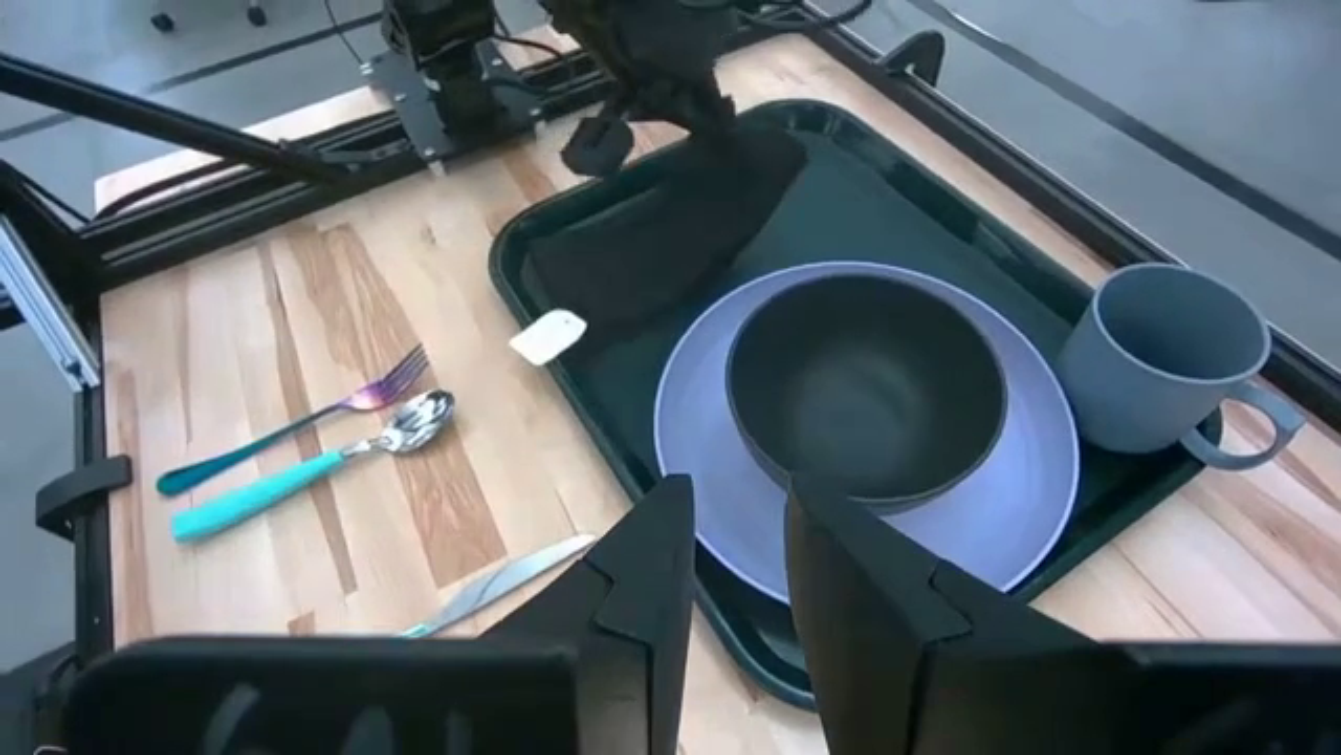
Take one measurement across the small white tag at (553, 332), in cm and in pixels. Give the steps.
True span ≈ 4.7 cm
Edge pixels: (523, 355), (575, 317)
Span in pixels = √((575 − 523)² + (355 − 317)²) = 64 px
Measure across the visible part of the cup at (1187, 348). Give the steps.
True span ≈ 9.7 cm
Edge pixels: (1172, 443), (1200, 274)
Span in pixels = √((1200 − 1172)² + (443 − 274)²) = 171 px
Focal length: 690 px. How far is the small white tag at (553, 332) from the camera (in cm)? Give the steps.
Depth = focal length × true span / span in pixels = 690 × 4.7 / 64 = 50.7 cm
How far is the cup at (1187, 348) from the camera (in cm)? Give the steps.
Depth = focal length × true span / span in pixels = 690 × 9.7 / 171 = 39.1 cm
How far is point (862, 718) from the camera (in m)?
0.07
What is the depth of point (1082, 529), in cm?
38.7
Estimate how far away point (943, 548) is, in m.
0.39
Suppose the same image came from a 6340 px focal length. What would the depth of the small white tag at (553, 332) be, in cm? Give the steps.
Depth = focal length × true span / span in pixels = 6340 × 4.7 / 64 = 465.6 cm
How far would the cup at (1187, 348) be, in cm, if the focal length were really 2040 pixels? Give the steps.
Depth = focal length × true span / span in pixels = 2040 × 9.7 / 171 = 115.7 cm
